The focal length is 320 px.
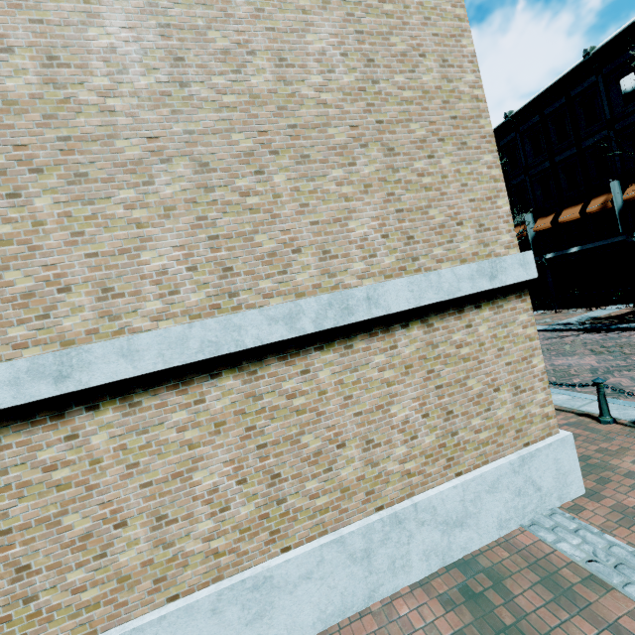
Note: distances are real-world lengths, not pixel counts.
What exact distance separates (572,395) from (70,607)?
9.69 m

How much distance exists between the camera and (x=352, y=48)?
3.99m

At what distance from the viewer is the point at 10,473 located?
2.84 meters

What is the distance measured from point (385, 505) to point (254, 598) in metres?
1.68

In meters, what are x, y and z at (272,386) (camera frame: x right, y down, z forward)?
(-0.50, 0.76, 3.50)

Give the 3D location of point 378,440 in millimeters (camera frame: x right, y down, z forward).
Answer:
(733, 1471, 3812)

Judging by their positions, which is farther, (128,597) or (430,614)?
(430,614)

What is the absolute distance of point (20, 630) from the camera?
110 inches

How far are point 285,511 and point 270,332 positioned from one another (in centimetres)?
196

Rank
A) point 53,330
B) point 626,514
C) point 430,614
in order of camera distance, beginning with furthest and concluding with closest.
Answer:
point 626,514, point 430,614, point 53,330

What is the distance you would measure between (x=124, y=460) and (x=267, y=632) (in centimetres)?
230

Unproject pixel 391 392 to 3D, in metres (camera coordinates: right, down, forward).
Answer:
(0.91, 0.92, 3.89)

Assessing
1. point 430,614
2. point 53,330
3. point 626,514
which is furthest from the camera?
point 626,514

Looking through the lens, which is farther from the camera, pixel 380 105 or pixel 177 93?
pixel 380 105

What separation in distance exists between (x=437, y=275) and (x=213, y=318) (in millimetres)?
2751

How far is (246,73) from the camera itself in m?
3.60

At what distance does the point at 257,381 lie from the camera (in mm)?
3461

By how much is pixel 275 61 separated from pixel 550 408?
582 centimetres

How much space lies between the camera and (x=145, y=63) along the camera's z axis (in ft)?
10.9

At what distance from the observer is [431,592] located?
3561mm

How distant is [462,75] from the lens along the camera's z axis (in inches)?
175

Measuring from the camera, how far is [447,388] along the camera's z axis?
13.5 feet

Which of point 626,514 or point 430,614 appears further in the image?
point 626,514
